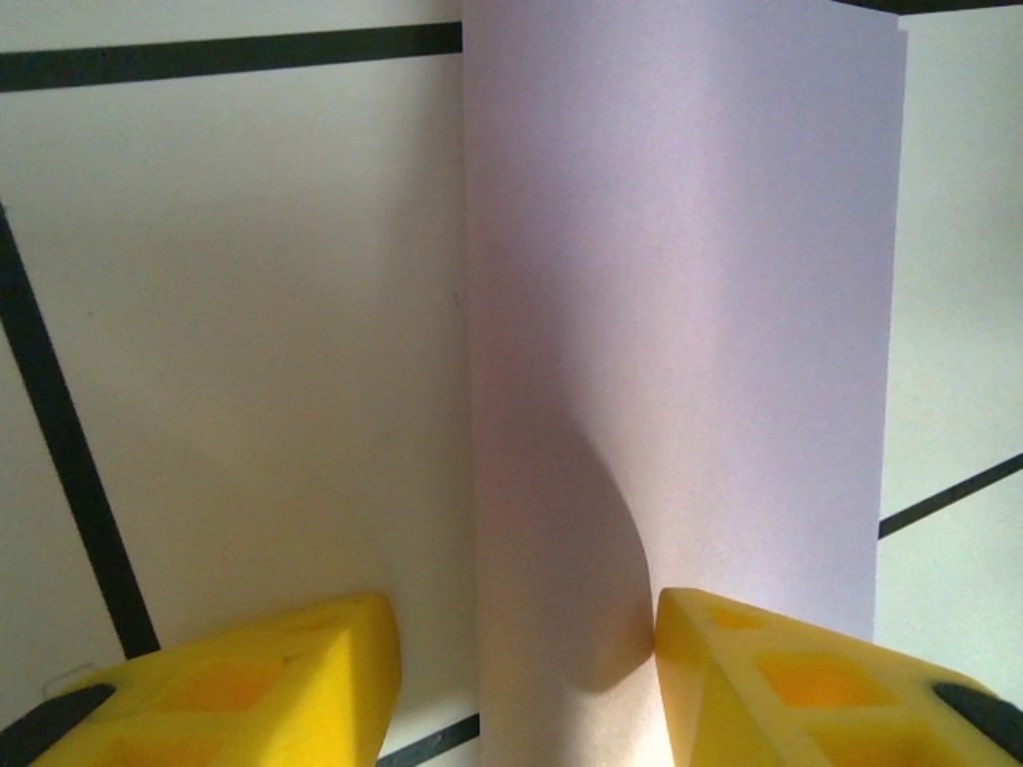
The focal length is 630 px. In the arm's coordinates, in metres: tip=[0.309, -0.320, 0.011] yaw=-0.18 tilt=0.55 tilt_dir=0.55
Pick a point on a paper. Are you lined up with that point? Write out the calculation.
Paper: at (688, 288)
Going straight down, the gripper lands at: (518, 617)
Error right in the picture ≈ 0.033 m
Error up in the picture ≈ 0.050 m
Picture right, in the arm's axes = (cos(yaw), sin(yaw)) = (cos(-0.18), sin(-0.18)) = (0.984, -0.179)
Picture up, in the arm's axes = (-sin(yaw), cos(yaw)) = (0.179, 0.984)
Move = error right · picture right + error up · picture up = 0.033 · (0.984, -0.179) + 0.050 · (0.179, 0.984) = (0.041, 0.043) m
Target = tip + move = (0.309, -0.320) + (0.041, 0.043) = (0.350, -0.277) m
Distance to move = √(0.041² + 0.043²) = 0.059 m
Lined up (within 0.02 m)? 0.059 ≥ 0.02, so no
